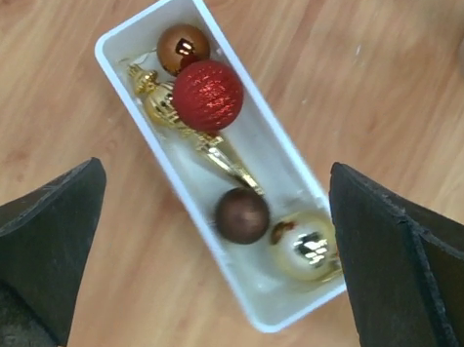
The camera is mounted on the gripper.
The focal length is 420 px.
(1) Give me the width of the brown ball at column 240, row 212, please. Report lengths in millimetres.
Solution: 45 millimetres
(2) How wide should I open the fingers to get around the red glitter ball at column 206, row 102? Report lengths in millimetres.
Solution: 55 millimetres
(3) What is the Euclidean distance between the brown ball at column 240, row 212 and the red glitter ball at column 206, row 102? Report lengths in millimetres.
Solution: 94 millimetres
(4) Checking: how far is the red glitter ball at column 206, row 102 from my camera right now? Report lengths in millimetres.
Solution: 321 millimetres
